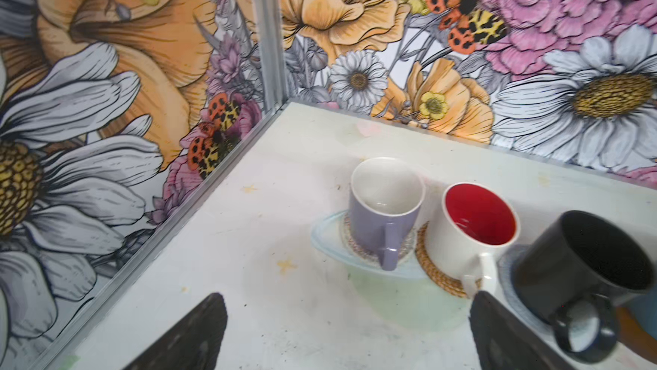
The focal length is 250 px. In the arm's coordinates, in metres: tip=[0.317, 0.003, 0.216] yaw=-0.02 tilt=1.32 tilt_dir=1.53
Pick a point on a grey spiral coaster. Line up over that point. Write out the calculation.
Grey spiral coaster: pixel (508, 286)
Where the gripper would land: below the picture
Offset right in the picture ≈ 0.218 m
Offset up in the picture ≈ 0.102 m
Picture right, in the arm's axes = (cos(yaw), sin(yaw)) = (cos(-0.02), sin(-0.02)) = (1.000, -0.020)
Picture up, in the arm's axes = (-sin(yaw), cos(yaw)) = (0.020, 1.000)
Move = offset right × picture right + offset up × picture up = 0.218 × (1.000, -0.020) + 0.102 × (0.020, 1.000) = (0.220, 0.098) m
Goal = tip + move = (0.317, 0.003) + (0.220, 0.098) = (0.537, 0.101) m
Length of the move = √(0.220² + 0.098²) = 0.241 m
Lined up already (within 0.02 m)? 0.241 ≥ 0.02, so no
